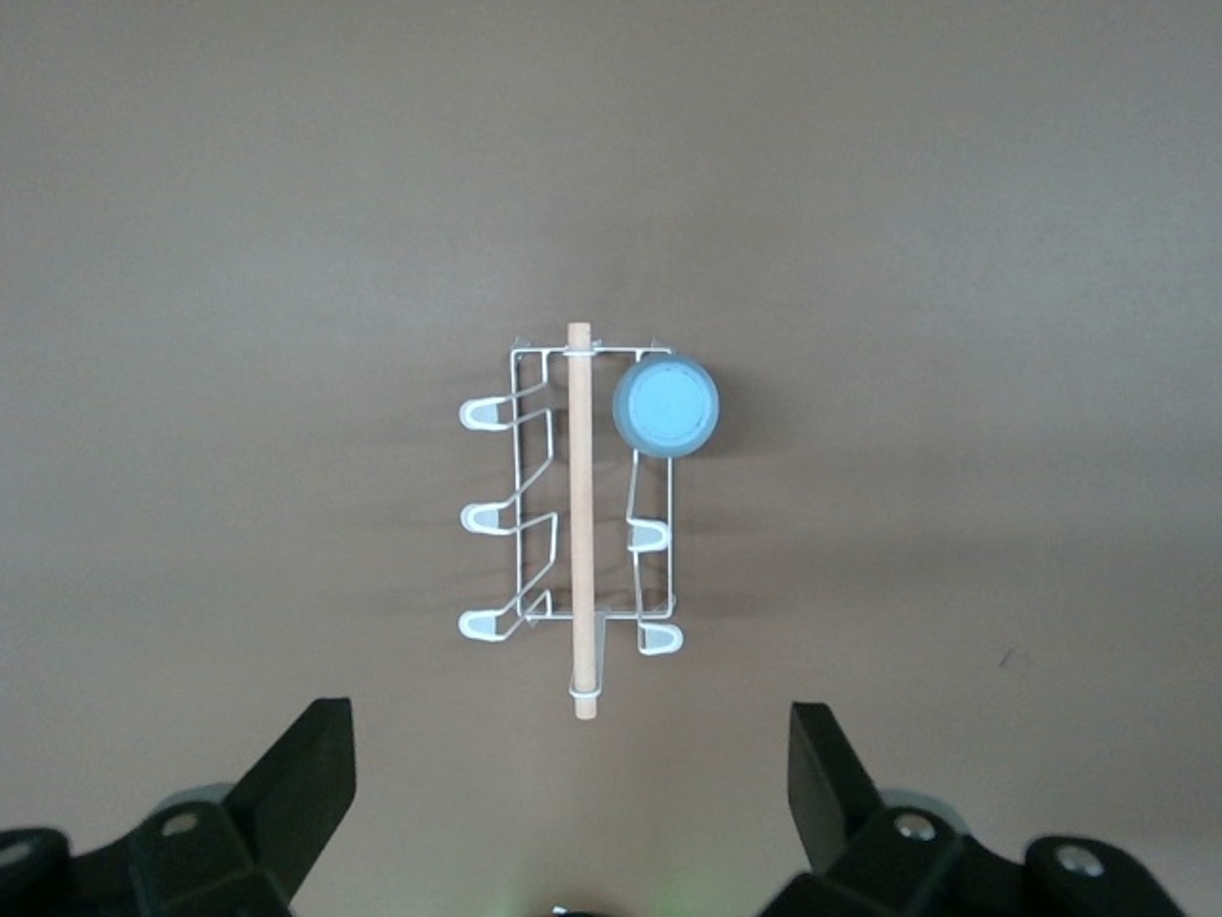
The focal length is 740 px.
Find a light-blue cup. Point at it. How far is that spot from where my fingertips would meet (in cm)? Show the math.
Where the fingertips would meet: pixel (570, 746), depth ≈ 16.4 cm
Light-blue cup: pixel (663, 409), depth ≈ 46.2 cm
Forward = object depth - fingertip depth = 46.2 - 16.4 = 29.8 cm
Right of the fingertips ≈ 3.9 cm
Down from the fingertips ≈ -9.8 cm
Distance = √(forward² + right² + down²) = √(29.8² + 3.9² + (-9.8)²) = 31.6 cm
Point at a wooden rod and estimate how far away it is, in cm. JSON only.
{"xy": [579, 333], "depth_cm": 44.2}
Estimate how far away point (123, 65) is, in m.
0.590
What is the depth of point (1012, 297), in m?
0.604
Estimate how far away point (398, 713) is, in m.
0.669
